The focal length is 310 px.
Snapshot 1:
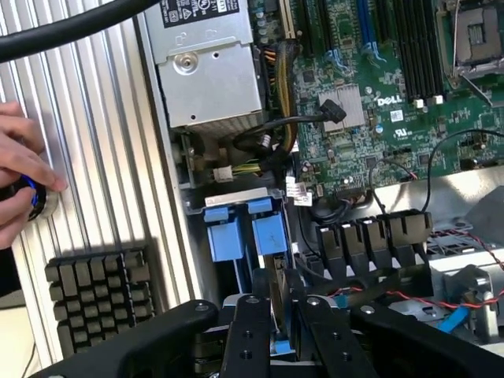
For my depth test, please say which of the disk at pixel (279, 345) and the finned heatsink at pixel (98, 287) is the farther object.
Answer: The finned heatsink.
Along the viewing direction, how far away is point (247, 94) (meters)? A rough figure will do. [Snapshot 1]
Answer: ~0.20 m.
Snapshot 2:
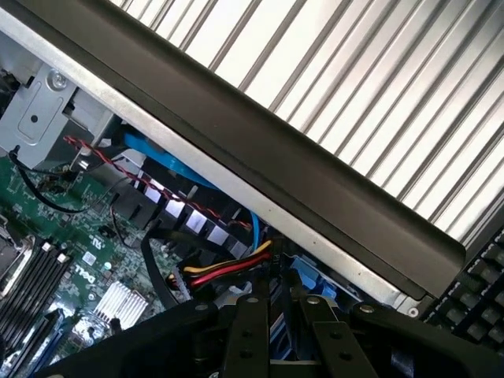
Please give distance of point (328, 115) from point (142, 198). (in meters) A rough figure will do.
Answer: ~0.20 m.
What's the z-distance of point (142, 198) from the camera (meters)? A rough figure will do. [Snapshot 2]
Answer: ~0.25 m.
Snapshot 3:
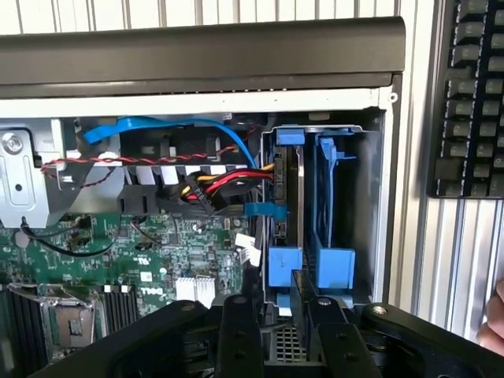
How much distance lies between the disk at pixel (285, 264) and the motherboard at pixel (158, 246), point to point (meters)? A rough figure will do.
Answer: ~0.20 m.
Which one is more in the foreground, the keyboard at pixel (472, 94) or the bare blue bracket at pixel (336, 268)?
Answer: The bare blue bracket.
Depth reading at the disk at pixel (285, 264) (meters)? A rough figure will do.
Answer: ~0.20 m.
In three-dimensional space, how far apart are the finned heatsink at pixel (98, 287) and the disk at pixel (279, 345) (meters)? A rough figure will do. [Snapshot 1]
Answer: ~0.24 m.
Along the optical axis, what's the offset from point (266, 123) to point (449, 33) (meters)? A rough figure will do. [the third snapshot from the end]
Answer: ~0.06 m.
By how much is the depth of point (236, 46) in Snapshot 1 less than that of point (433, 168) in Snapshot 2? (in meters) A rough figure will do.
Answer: 0.12 m.
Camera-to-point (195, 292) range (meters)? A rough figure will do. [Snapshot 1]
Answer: ~0.21 m.
